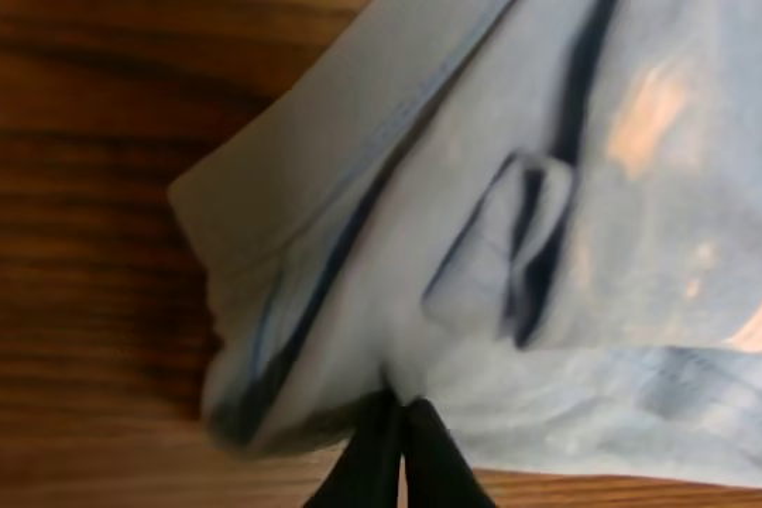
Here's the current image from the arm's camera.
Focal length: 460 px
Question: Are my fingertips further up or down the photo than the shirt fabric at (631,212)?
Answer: down

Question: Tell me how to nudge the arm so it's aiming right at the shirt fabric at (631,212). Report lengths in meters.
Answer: right by 0.049; up by 0.037

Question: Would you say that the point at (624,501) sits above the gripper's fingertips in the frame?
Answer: no

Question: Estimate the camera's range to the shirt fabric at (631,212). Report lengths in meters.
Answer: 0.098

